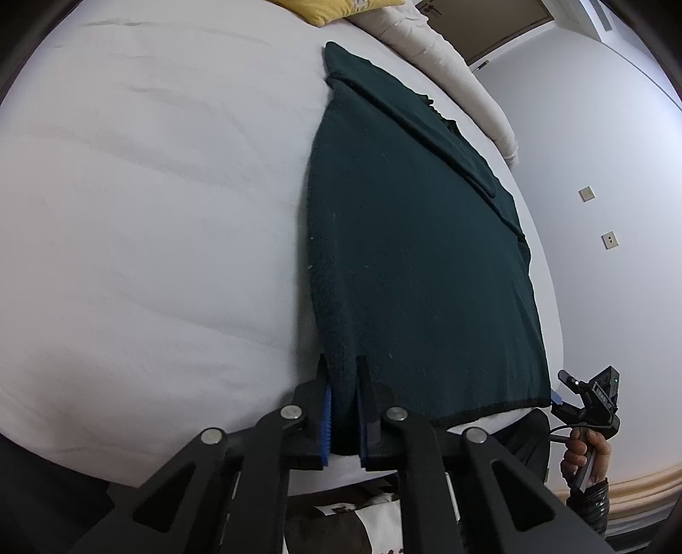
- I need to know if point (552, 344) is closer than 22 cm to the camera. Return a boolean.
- false
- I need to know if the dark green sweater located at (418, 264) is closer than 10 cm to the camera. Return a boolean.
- false
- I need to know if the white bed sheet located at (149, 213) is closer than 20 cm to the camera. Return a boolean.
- true
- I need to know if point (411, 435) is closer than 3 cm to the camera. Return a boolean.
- false
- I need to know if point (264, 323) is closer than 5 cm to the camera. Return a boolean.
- false
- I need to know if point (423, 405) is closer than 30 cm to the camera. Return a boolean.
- true
